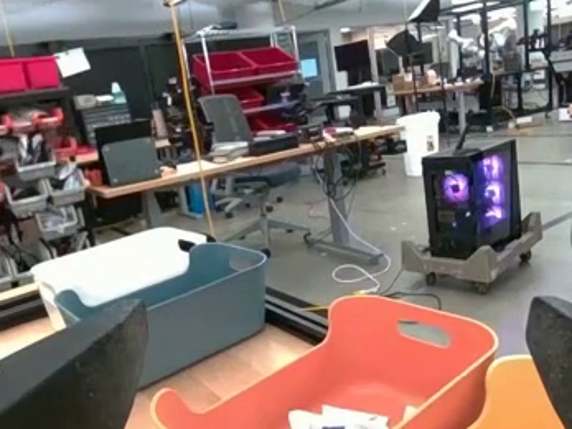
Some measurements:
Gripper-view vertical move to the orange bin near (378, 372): Down.
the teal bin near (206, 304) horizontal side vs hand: Left.
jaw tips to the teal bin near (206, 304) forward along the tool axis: 368 mm.
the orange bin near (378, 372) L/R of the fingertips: Right.
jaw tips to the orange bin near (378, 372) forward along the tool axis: 271 mm.
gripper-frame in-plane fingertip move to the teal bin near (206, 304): Left 87 mm, down 198 mm.
